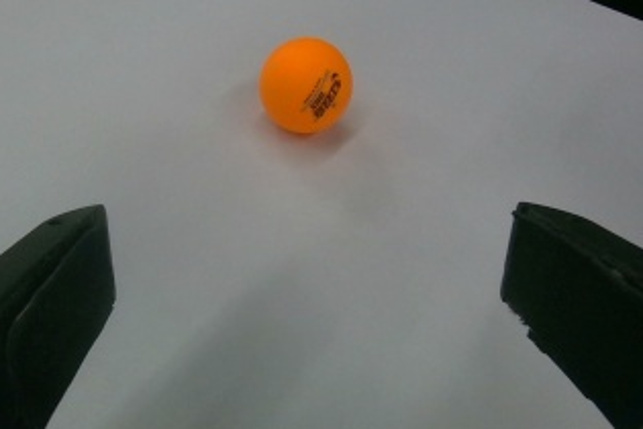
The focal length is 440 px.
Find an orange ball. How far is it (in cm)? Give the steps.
Location: (307, 78)
Edge pixels: (272, 119), (340, 51)
Apparent span = √((340 − 272)² + (119 − 51)²) = 96 px
True span ≈ 3.9 cm
Depth = focal length × true span ÷ apparent span = 440 × 3.9 ÷ 96 = 17.9 cm
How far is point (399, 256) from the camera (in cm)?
16.6
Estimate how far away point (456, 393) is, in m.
0.137
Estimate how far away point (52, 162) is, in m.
0.180
